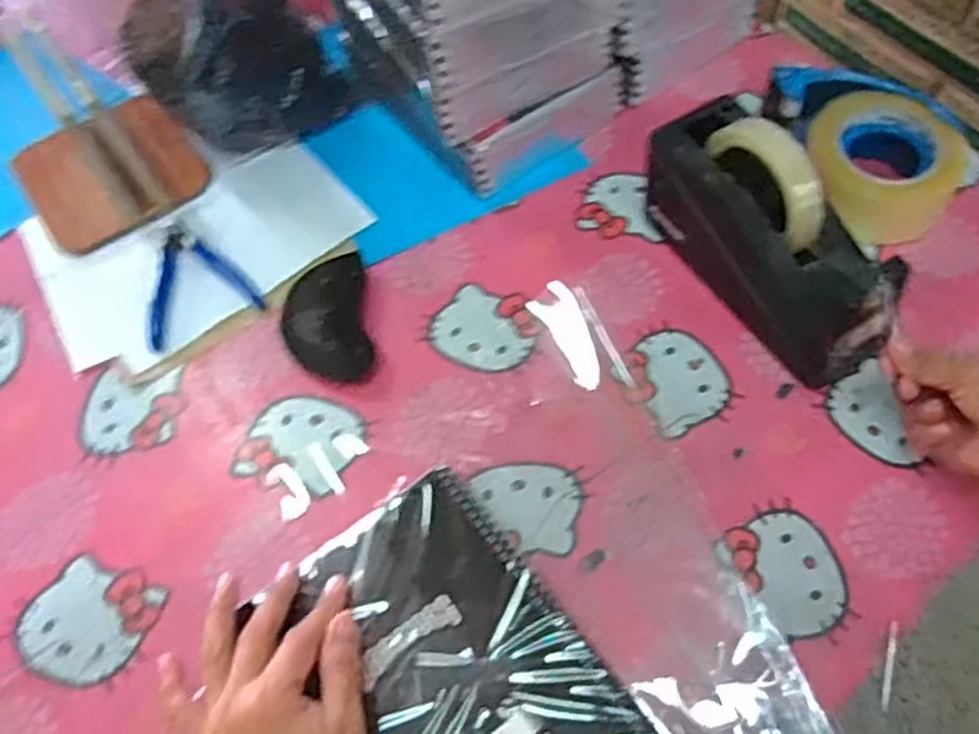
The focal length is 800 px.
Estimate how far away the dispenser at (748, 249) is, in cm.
55.5
